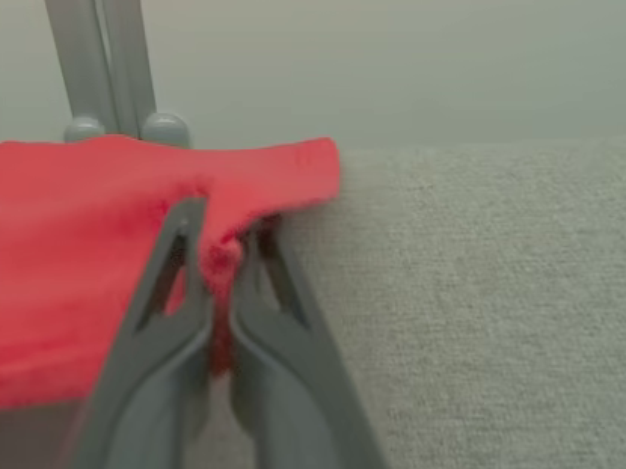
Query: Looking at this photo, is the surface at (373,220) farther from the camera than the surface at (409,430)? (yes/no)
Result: Yes.
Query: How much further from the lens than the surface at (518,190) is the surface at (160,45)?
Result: Approximately 27.8 cm.
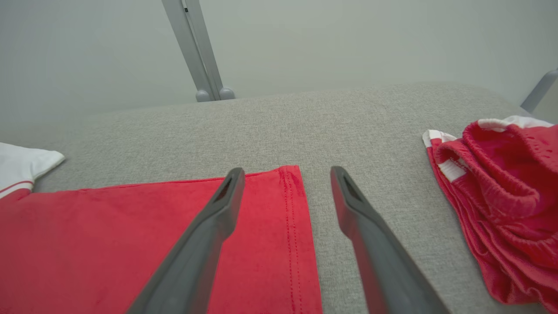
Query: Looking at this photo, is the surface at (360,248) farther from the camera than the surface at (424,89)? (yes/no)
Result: No.
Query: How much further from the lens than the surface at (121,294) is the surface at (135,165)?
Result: Approximately 8.5 cm.
